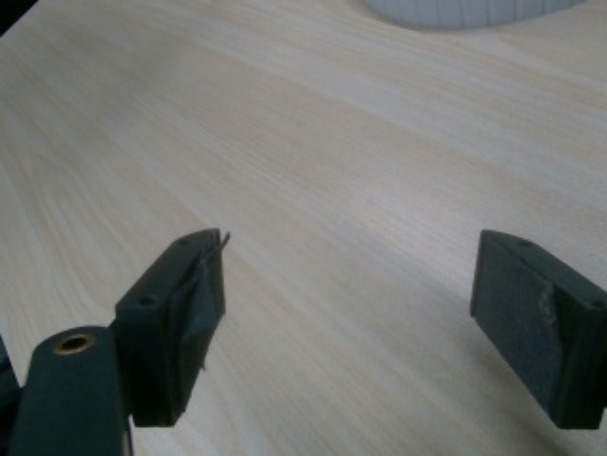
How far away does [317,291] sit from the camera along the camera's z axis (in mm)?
151

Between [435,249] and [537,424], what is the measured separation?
5.8 centimetres

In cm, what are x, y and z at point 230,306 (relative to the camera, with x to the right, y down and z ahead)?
(-2.9, 3.1, 16.4)

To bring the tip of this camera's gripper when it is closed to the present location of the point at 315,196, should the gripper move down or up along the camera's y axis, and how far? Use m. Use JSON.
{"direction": "up", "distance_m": 0.019}

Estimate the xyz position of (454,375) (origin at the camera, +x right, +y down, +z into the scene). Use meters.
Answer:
(0.045, 0.044, 0.121)

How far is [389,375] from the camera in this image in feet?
0.421

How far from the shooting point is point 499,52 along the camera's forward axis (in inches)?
6.50

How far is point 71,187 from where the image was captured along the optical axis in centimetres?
24.8

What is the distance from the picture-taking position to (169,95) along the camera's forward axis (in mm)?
248

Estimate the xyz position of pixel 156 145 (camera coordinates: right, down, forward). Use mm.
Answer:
(-82, -46, 231)

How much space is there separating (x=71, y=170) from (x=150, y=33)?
0.115m

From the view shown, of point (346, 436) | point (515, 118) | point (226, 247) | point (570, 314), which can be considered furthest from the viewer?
point (226, 247)

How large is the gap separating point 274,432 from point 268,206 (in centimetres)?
8.8

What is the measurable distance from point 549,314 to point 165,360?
0.068m

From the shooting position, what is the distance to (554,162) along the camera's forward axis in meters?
0.137

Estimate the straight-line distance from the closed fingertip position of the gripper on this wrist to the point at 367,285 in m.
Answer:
0.037

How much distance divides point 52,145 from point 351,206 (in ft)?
0.751

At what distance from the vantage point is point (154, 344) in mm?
68

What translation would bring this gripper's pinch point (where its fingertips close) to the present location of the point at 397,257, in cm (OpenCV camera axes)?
(2.2, 0.4, 3.3)

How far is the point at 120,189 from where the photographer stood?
0.227 meters

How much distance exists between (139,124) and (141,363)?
210mm

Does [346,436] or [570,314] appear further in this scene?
[346,436]

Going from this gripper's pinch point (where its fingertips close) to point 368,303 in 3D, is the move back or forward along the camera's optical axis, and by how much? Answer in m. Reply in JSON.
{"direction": "forward", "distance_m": 0.029}

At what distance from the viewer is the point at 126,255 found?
20.2 centimetres

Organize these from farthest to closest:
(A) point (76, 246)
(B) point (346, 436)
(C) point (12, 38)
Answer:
(C) point (12, 38) → (A) point (76, 246) → (B) point (346, 436)

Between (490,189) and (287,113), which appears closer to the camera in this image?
(490,189)

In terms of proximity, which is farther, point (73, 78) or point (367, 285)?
point (73, 78)
